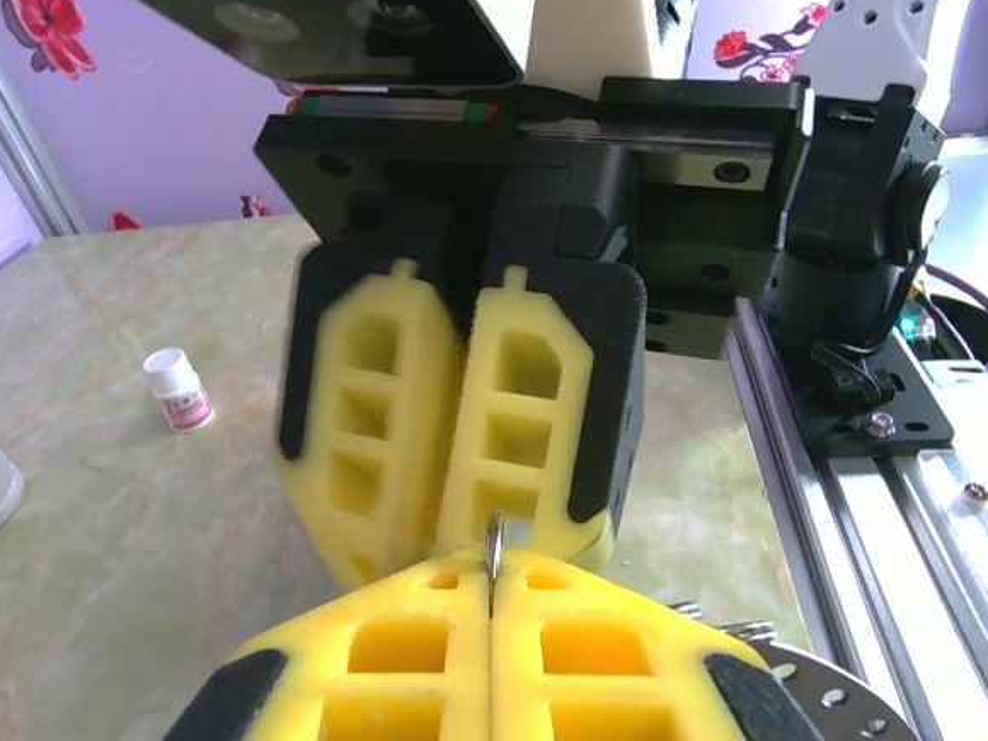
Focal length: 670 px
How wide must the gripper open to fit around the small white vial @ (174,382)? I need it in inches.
1 in.
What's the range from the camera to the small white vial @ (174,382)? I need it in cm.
42 cm.
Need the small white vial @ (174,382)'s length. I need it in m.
0.06 m.
